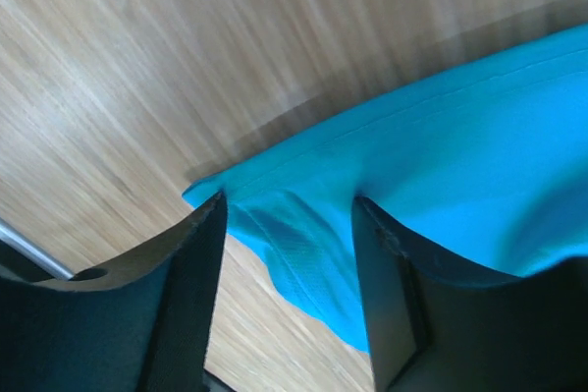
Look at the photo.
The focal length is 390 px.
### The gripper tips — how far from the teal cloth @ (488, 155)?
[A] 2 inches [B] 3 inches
[B]

